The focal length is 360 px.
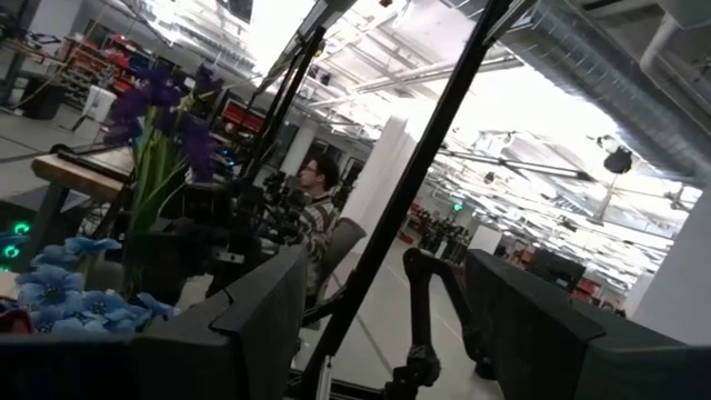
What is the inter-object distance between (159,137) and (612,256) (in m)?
5.255

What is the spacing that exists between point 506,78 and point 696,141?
5.364 ft

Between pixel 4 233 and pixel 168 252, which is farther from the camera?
pixel 4 233

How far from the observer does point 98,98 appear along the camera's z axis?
200.72 inches

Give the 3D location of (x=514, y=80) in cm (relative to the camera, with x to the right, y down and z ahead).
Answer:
(155.3, -121.1, 353.7)

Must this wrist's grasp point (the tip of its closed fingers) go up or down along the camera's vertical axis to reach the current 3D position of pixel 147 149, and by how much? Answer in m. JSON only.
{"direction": "up", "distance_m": 0.077}

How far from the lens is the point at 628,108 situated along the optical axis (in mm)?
2808

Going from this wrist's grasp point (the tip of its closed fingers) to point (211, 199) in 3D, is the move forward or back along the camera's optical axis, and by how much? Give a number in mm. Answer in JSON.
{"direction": "forward", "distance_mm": 331}

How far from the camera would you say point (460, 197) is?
5.167 metres

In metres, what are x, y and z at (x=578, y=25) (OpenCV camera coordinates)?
(1.547, -1.250, 2.497)

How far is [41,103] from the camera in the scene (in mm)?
4885

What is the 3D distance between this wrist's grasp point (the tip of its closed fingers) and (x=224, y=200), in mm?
390

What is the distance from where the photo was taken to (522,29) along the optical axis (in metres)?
2.496

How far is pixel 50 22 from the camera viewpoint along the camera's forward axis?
4.750 meters

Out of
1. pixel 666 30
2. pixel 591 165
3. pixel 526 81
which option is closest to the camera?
pixel 666 30

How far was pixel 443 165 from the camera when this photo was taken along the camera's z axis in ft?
16.923

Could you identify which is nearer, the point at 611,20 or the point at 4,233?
the point at 4,233

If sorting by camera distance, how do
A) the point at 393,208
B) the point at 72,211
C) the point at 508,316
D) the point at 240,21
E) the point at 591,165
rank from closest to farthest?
the point at 508,316 < the point at 393,208 < the point at 72,211 < the point at 591,165 < the point at 240,21

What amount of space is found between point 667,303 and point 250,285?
3.546m

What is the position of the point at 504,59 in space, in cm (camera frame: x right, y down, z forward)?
(137.7, -134.4, 334.7)

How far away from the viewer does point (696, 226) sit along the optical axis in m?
2.654

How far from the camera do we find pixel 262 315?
0.074 metres

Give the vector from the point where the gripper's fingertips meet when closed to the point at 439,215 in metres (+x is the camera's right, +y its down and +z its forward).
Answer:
(1.171, 0.155, 5.116)

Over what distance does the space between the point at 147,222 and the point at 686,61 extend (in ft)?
9.190

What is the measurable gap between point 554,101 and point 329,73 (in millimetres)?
3062

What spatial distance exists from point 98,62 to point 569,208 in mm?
6718
